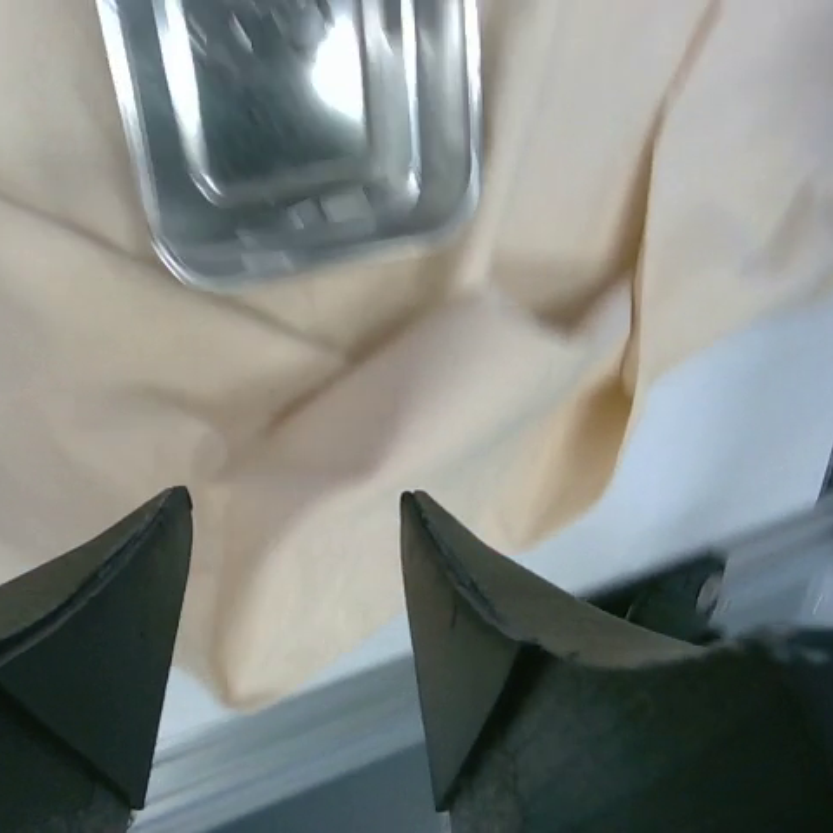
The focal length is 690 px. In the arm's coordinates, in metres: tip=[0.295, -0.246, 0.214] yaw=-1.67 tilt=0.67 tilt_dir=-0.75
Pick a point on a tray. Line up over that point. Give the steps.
Tray: pixel (290, 131)
Spot straight below the gripper: (132, 319)
Gap right in the image ~ 0.079 m
Gap up in the image ~ 0.082 m
Image right, in the arm's axes = (cos(yaw), sin(yaw)) = (cos(-1.67), sin(-1.67)) = (-0.099, -0.995)
Image up, in the arm's axes = (-sin(yaw), cos(yaw)) = (0.995, -0.099)
Move = gap right * image right + gap up * image up = 0.079 * (-0.099, -0.995) + 0.082 * (0.995, -0.099) = (0.074, -0.087) m
Goal = tip + move = (0.295, -0.246) + (0.074, -0.087) = (0.369, -0.333) m
Distance to move = sqrt(0.074**2 + (-0.087)**2) = 0.114 m
Already lined up (within 0.02 m)? 0.114 >= 0.02, so no
